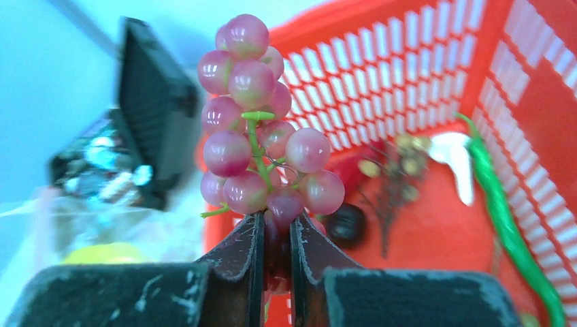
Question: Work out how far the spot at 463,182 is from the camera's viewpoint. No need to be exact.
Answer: Close to 0.38 m.

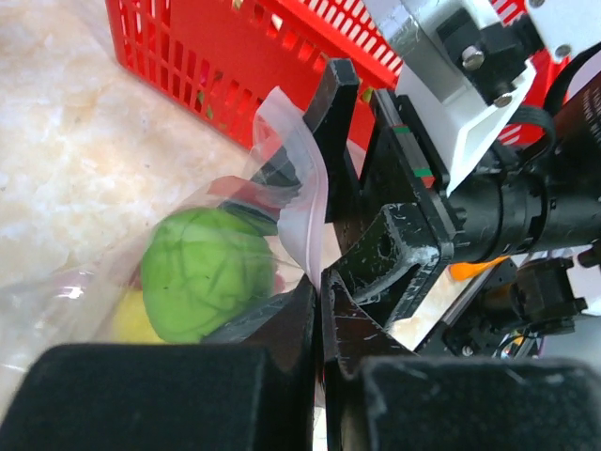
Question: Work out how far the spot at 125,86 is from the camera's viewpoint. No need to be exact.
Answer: Close to 0.47 m.

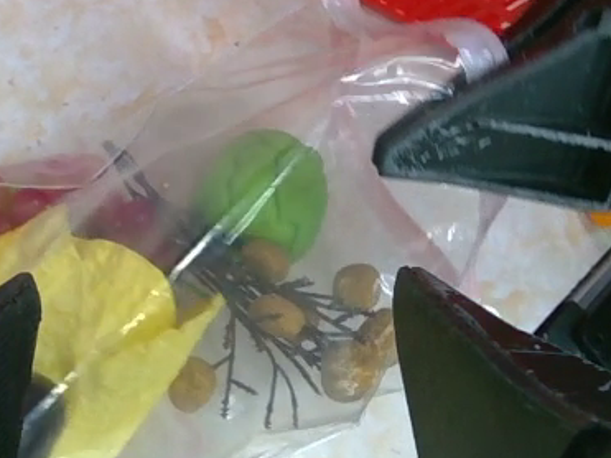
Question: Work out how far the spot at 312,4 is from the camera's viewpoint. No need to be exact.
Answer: Close to 0.48 m.

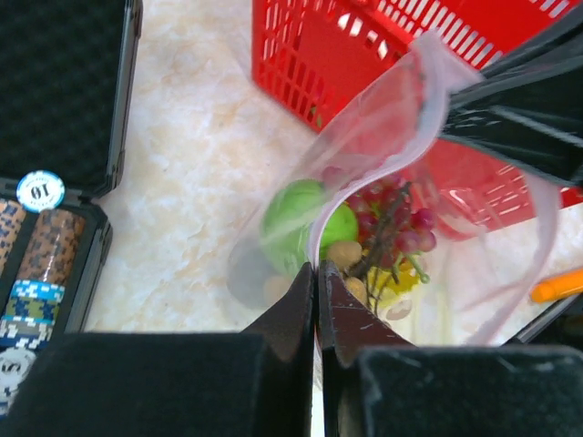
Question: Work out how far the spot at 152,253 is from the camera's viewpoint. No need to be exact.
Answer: Close to 0.45 m.

